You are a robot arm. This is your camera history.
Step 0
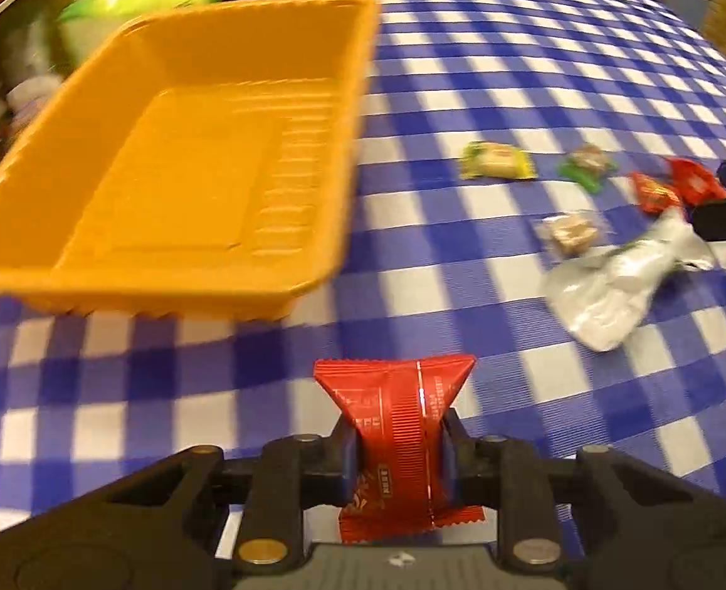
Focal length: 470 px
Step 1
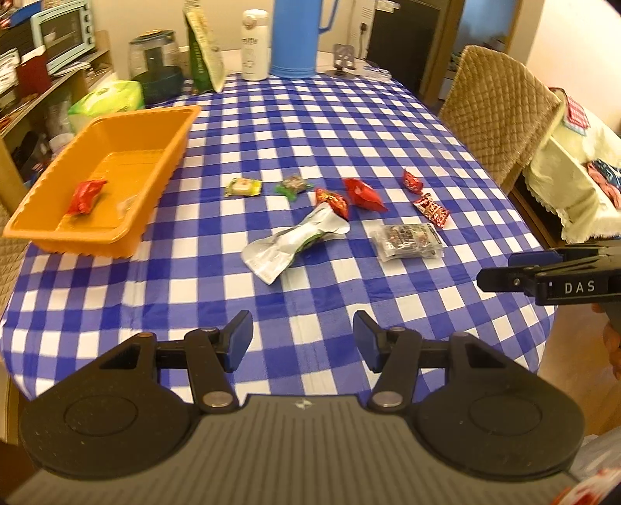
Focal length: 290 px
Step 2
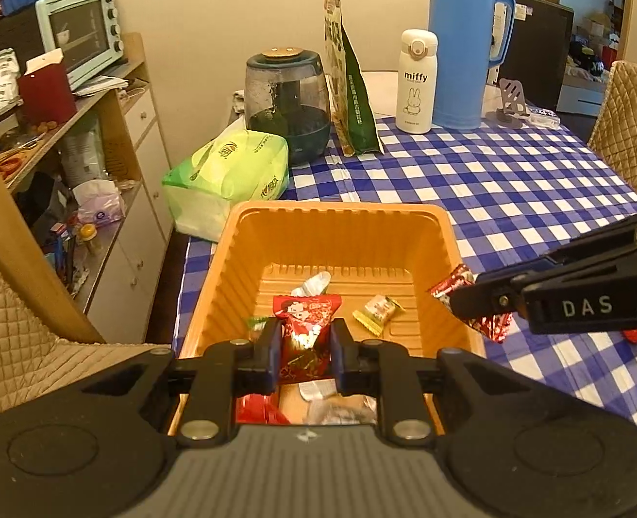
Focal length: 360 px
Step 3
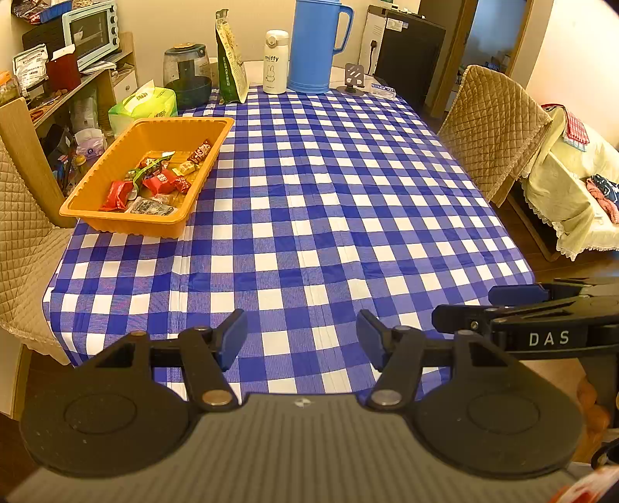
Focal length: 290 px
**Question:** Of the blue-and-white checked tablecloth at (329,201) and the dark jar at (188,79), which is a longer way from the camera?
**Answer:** dark jar

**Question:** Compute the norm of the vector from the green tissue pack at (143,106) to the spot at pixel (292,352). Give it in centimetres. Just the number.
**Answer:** 55.0

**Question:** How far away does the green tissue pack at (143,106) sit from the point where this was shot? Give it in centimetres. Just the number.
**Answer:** 48.9

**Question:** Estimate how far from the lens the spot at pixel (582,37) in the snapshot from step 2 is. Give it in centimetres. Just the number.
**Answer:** 286.3

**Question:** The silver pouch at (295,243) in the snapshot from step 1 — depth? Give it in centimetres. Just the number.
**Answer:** 29.0

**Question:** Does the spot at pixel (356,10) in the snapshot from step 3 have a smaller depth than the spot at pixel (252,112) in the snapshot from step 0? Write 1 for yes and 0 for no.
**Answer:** 0

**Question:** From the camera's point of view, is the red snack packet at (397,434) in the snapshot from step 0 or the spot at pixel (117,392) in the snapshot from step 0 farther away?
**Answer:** spot at pixel (117,392) in the snapshot from step 0

